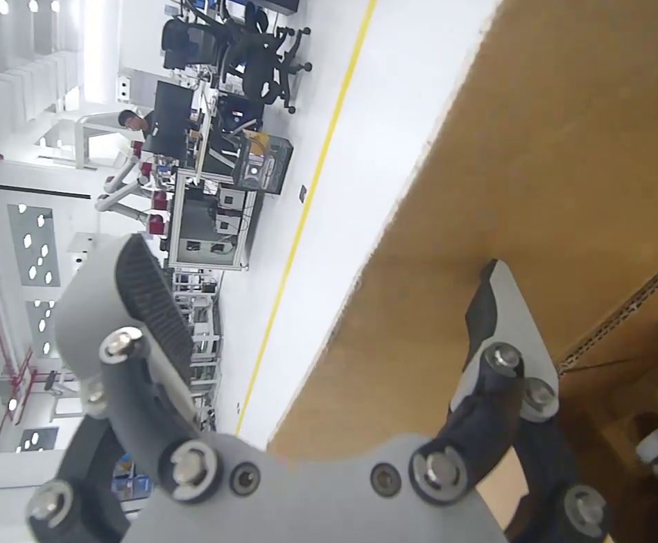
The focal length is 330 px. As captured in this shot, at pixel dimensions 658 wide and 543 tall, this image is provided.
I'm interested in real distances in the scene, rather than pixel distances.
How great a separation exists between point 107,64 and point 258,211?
443.0 centimetres

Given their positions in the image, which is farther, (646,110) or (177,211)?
(177,211)

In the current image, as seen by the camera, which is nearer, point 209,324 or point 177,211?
point 177,211

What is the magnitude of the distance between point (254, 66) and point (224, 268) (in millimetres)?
2194

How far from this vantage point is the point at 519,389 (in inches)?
3.09

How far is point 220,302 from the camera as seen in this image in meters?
5.43

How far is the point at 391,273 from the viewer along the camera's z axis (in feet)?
0.39

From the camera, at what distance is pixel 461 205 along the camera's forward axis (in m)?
0.10

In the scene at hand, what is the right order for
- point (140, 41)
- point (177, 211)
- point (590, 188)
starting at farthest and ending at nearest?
1. point (140, 41)
2. point (177, 211)
3. point (590, 188)

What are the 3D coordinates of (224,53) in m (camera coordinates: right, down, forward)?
(-0.894, -1.874, 2.649)

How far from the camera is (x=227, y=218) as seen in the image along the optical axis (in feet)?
11.61

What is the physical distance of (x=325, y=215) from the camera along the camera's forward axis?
2.18m

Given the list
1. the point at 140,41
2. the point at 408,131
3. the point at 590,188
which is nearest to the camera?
the point at 590,188

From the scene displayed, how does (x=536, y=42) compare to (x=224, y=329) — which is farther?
(x=224, y=329)

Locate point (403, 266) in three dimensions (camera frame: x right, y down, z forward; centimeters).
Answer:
(2.6, -0.2, 11.8)

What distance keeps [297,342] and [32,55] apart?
6673 mm

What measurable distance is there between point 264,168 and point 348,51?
1209 millimetres

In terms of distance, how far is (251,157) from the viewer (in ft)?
9.22

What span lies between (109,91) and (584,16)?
7.35 m

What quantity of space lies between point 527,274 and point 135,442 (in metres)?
0.13

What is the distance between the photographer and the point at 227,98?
3669mm

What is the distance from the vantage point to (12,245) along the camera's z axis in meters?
5.50

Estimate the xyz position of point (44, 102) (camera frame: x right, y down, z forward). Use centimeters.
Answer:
(-469.0, -276.4, 488.9)
